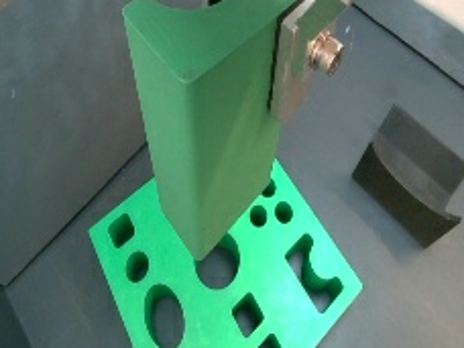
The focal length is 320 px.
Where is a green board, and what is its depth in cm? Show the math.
Pixel: (255, 332)
Edge pixels: (123, 320), (329, 240)
Apparent span = √((329 − 123)² + (320 − 240)²) = 221 px
Actual span ≈ 24.2 cm
Distance from the camera = focal length × actual span / apparent span = 320 × 24.2 / 221 = 35.0 cm
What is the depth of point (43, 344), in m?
0.371
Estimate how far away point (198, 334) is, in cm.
33.4
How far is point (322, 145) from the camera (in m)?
0.489
